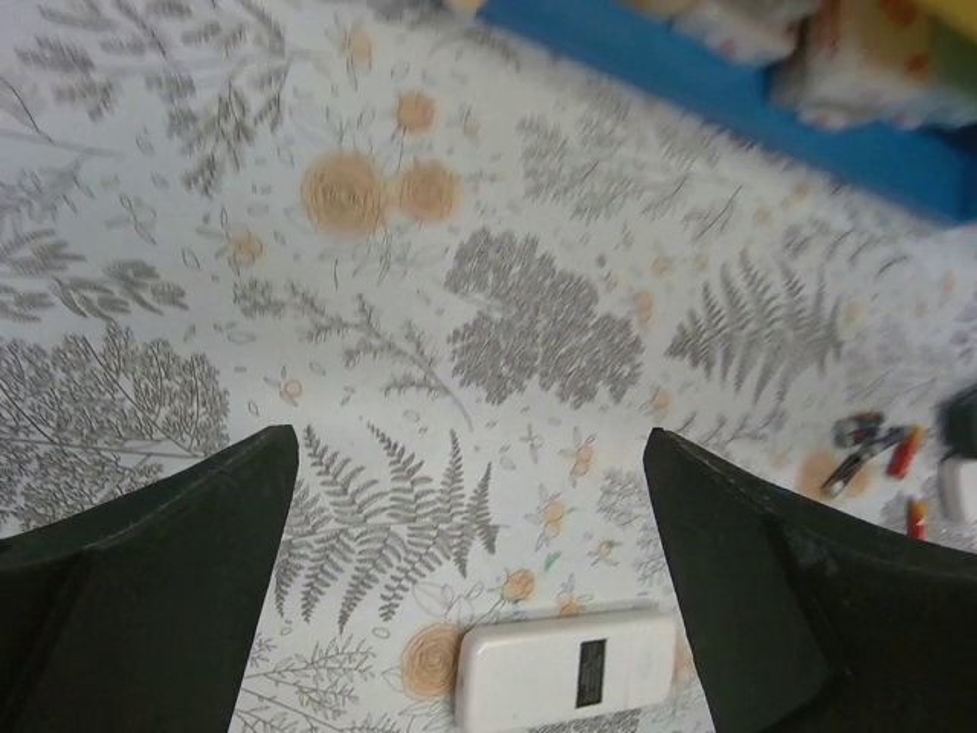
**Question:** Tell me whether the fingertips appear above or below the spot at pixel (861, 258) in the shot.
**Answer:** below

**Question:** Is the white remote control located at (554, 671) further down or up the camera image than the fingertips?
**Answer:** down

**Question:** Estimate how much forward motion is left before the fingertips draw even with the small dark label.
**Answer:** about 0.010 m

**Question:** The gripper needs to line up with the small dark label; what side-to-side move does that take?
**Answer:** 0.064 m right

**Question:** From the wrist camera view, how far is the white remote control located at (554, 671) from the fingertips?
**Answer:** about 0.221 m

